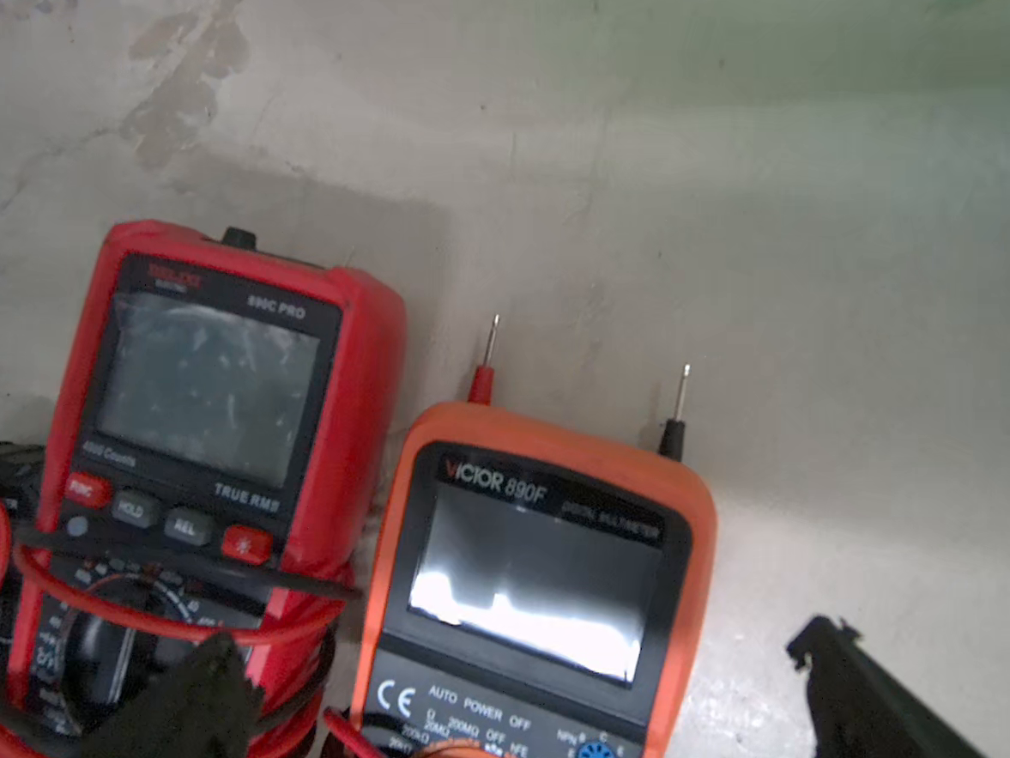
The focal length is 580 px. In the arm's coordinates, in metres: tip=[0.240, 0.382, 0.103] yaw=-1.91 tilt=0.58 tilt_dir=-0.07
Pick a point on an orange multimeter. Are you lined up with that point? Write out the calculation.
Orange multimeter: pixel (540, 571)
Going straight down, the gripper lands at: (558, 585)
Error right in the image ≈ -0.004 m
Error up in the image ≈ 0.003 m
Image right, in the arm's axes = (cos(yaw), sin(yaw)) = (cos(-1.91), sin(-1.91)) = (-0.333, -0.943)
Image up, in the arm's axes = (-sin(yaw), cos(yaw)) = (0.943, -0.333)
Move = error right × image right + error up × image up = -0.004 × (-0.333, -0.943) + 0.003 × (0.943, -0.333) = (0.004, 0.003) m
New position = tip + move = (0.240, 0.382) + (0.004, 0.003) = (0.244, 0.385) m
Length of the move = √(0.004² + 0.003²) = 0.005 m
Lined up (within 0.02 m)? 0.005 < 0.02, so yes
